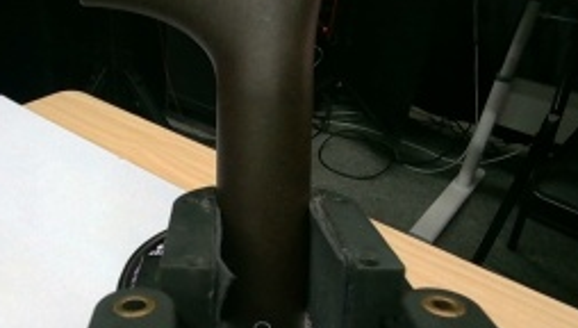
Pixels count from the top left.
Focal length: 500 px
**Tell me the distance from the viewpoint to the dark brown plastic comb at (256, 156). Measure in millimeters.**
Approximately 79 millimeters.

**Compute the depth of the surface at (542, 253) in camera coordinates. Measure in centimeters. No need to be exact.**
Looks like 143 centimeters.

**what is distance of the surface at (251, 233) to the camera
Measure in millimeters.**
Around 81 millimeters.

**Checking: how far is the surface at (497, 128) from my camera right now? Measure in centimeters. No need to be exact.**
It's roughly 154 centimeters from the lens.

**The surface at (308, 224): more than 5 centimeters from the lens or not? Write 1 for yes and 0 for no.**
1

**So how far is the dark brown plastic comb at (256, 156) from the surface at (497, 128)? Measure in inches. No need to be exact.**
Around 63 inches, point to point.

